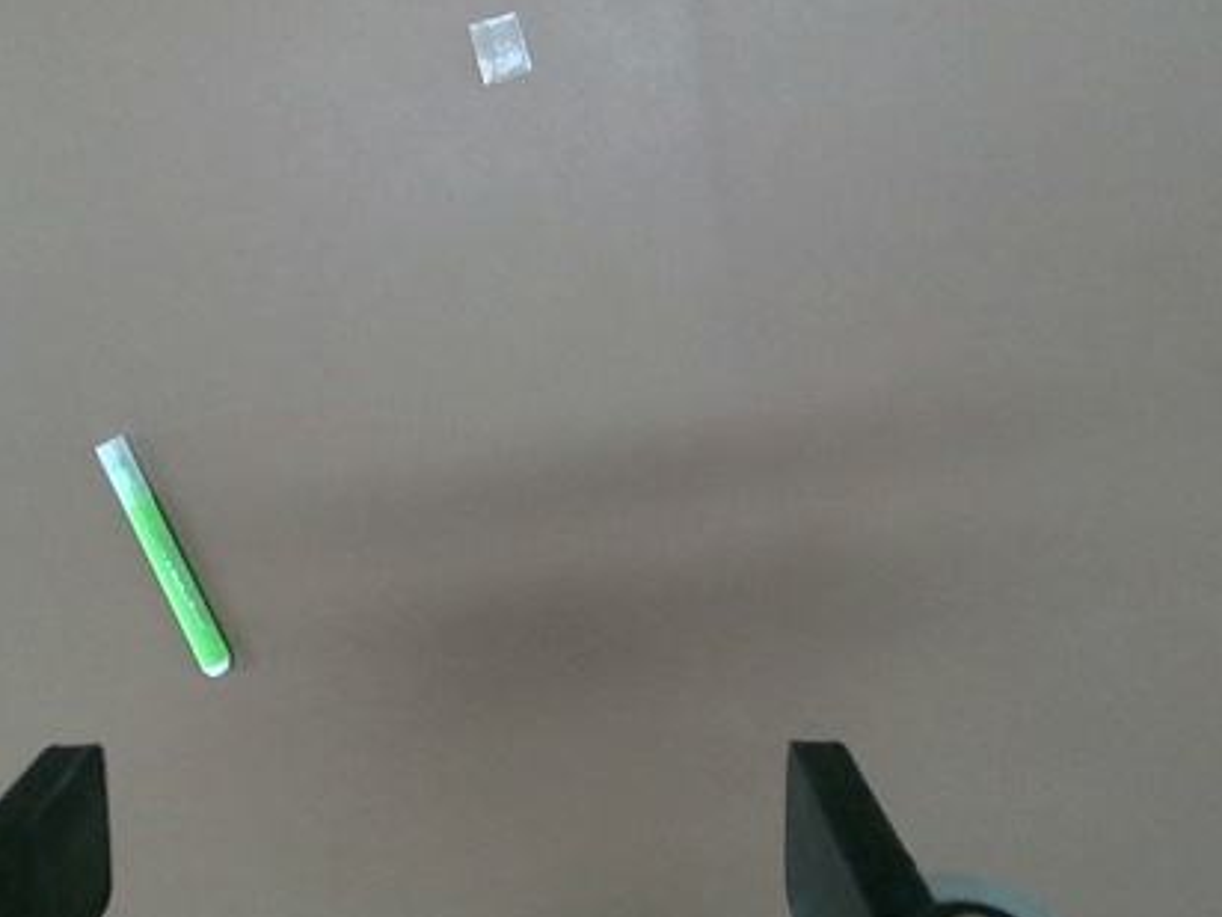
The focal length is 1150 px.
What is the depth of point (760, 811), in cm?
58.1
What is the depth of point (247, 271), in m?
0.571
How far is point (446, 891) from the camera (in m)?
0.600
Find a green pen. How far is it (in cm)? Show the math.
Position in the image: (140, 505)
Edge pixels: (107, 440), (223, 671)
Span in the image = √((223 - 107)² + (671 - 440)²) = 258 px
True span ≈ 13.3 cm
Distance from the camera = focal length × true span / span in the image = 1150 × 13.3 / 258 = 59.3 cm
